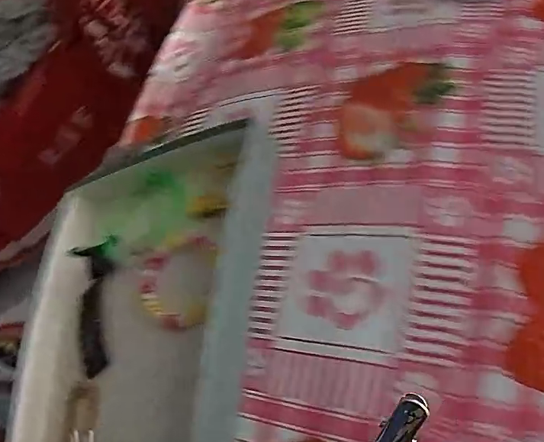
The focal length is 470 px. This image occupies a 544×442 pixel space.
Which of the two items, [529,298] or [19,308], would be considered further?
[19,308]

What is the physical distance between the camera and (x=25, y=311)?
1.173 metres

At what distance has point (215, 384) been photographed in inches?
8.95

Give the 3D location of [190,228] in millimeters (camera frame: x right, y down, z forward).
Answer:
(-56, 4, 322)

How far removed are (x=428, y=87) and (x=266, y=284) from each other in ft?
0.524

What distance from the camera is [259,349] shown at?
25.3cm

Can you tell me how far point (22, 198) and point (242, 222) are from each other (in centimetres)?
126.8

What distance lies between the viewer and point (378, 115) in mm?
291

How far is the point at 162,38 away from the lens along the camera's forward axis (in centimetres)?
98.7

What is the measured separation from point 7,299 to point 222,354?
1.697 m

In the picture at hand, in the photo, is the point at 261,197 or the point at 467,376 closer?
the point at 467,376

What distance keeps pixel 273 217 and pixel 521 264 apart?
0.152m

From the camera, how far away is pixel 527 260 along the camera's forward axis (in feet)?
0.646

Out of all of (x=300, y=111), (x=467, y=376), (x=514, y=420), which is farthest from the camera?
(x=300, y=111)

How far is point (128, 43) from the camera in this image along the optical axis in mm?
980

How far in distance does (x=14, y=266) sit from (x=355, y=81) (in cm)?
172.8

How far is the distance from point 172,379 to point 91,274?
0.426 feet

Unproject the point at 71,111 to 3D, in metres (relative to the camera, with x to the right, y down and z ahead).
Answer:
(-0.517, -0.306, 1.120)

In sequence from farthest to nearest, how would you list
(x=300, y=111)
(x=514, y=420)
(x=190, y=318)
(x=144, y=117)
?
(x=144, y=117), (x=300, y=111), (x=190, y=318), (x=514, y=420)

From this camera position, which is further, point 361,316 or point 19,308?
point 19,308

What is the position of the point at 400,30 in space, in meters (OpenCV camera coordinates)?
(0.087, -0.148, 0.325)

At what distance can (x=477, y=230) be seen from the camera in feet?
0.717

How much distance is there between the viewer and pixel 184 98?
43.8 centimetres
